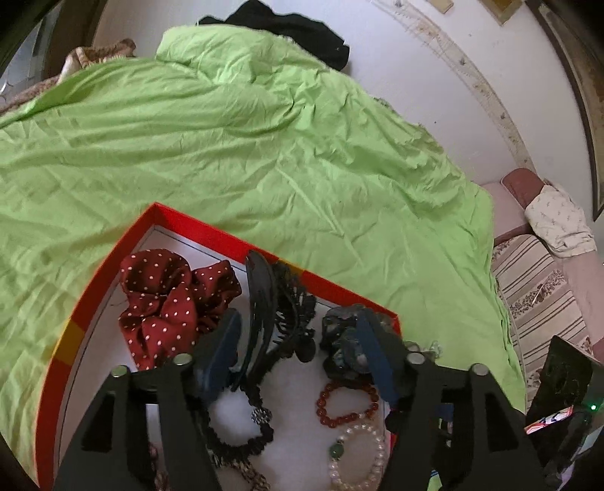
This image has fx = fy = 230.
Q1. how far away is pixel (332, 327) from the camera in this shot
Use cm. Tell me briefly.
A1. 17.5 cm from the camera.

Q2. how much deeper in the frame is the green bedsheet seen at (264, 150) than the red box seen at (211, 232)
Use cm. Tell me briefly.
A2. The green bedsheet seen at (264, 150) is farther by 17.2 cm.

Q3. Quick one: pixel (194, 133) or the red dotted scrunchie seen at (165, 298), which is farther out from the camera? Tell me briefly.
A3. Farther: pixel (194, 133)

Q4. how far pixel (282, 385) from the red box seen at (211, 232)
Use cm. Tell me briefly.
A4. It comes to 12.5 cm.

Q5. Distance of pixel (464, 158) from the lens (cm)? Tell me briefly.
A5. It's roughly 72.4 cm from the lens.

